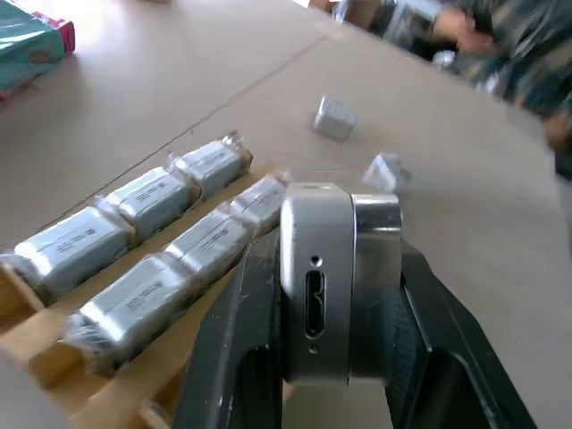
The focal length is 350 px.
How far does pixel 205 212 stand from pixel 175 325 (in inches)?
2.76

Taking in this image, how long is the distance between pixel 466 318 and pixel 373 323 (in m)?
0.016

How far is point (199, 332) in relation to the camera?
0.060m

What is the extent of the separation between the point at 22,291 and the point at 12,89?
0.647ft

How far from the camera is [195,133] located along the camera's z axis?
314mm

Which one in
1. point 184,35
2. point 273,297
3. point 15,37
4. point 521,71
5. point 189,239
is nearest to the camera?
point 273,297

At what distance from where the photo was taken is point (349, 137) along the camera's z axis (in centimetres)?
38.8

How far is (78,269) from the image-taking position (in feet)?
0.515

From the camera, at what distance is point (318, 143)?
0.363 metres

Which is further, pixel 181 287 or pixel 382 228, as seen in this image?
pixel 181 287

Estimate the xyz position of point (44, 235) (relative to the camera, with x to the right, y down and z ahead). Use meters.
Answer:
(-0.111, 0.008, 0.159)

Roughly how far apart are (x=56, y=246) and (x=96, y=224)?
0.018m

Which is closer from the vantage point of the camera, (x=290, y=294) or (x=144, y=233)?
(x=290, y=294)

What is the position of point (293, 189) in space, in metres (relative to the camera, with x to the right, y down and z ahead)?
(0.001, -0.006, 0.076)

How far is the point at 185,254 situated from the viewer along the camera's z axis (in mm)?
171

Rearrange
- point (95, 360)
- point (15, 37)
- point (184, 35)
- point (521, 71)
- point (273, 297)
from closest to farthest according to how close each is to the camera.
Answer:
point (273, 297)
point (95, 360)
point (15, 37)
point (184, 35)
point (521, 71)

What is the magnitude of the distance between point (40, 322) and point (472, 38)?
1092 mm

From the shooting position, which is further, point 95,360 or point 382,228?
point 95,360

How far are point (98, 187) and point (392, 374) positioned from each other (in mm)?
237

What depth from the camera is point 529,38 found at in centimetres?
87.3

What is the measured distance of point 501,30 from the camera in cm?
91.6

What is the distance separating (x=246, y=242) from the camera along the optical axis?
0.628 feet

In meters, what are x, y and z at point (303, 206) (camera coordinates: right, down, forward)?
(0.003, -0.002, 0.070)
